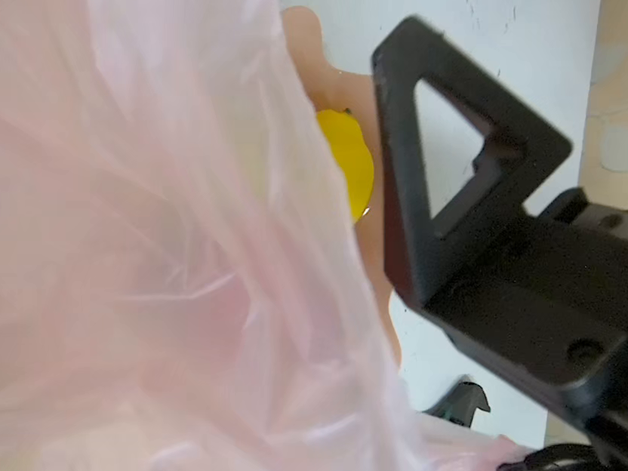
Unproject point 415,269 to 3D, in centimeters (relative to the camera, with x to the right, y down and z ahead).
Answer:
(2.8, 1.0, 16.4)

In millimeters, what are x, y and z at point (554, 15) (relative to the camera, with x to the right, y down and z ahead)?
(267, -238, 710)

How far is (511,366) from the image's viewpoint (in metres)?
0.146

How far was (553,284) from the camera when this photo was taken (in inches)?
6.30

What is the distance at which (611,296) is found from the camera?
0.151 m

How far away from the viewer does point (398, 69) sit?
0.147 meters

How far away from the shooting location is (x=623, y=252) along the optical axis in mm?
157

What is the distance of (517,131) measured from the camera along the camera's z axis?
171mm

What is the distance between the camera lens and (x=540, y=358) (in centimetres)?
14.2

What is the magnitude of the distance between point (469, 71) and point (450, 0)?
0.419m

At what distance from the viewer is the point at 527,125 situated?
172 mm

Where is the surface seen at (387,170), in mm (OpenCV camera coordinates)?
(19, -16, 155)

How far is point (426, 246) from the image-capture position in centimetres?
16.3
